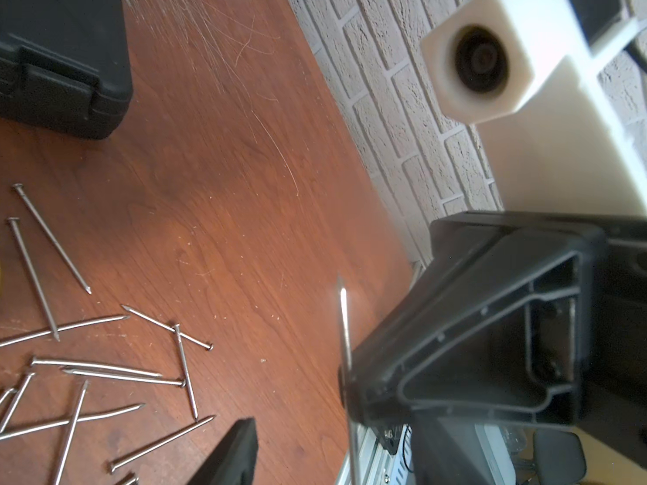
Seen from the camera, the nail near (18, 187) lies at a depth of 181 millimetres.
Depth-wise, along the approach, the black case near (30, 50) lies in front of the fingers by 122 millimetres.
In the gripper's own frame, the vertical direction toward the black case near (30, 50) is up.
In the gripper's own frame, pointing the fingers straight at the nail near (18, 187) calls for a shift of 196 millimetres left and 44 millimetres up.
